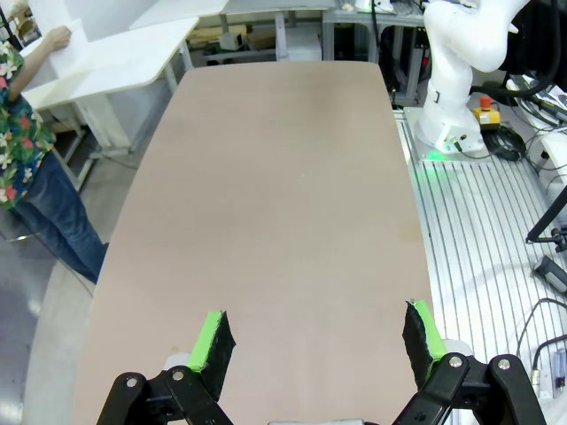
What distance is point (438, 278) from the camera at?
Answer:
64.1 cm.
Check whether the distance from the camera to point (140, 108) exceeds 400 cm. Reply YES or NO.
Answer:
NO.
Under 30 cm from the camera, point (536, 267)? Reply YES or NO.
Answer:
NO.
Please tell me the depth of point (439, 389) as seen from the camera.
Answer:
7.4 cm.
